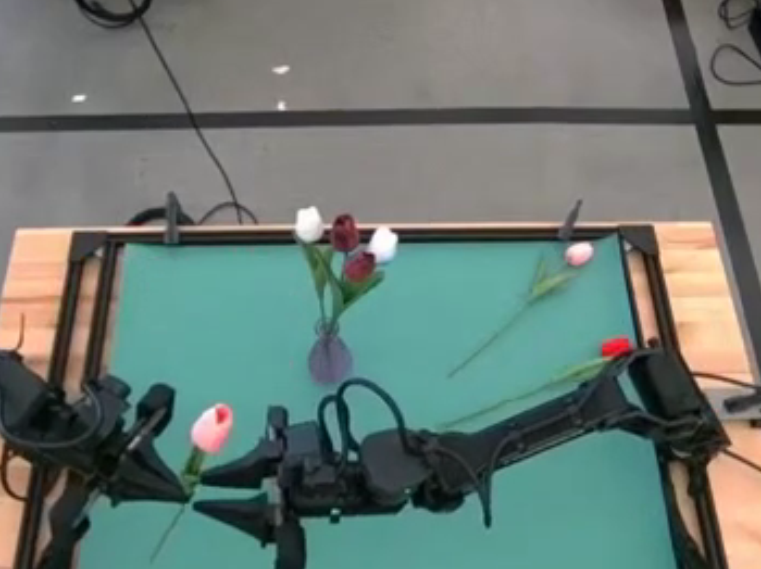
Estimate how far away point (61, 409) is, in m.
0.699
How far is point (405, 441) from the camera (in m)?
0.630
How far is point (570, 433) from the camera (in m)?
0.671
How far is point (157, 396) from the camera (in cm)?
73.5
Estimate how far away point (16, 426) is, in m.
0.648
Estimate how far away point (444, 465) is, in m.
0.704
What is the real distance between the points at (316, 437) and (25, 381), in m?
0.269
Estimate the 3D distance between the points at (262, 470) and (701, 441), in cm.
57.3
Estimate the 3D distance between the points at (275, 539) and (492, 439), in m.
0.236
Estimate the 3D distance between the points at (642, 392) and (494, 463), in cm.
17.2
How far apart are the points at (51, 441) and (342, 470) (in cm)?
28.9
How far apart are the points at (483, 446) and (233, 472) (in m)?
0.252
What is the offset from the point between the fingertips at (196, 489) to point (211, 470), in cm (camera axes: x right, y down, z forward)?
1.2, -1.7, 1.1
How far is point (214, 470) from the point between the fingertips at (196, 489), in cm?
2.5
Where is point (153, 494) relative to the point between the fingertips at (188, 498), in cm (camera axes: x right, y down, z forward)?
-3.3, -0.6, -0.7
